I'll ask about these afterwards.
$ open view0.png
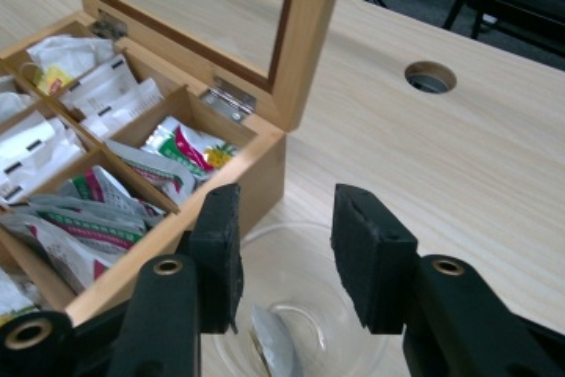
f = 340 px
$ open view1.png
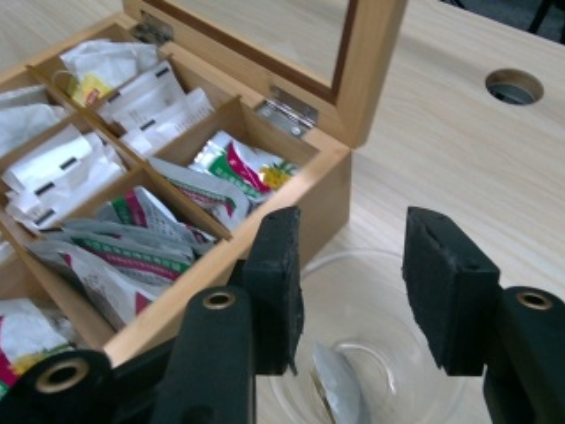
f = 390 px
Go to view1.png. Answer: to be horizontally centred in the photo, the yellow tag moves right.
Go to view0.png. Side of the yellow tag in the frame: left.
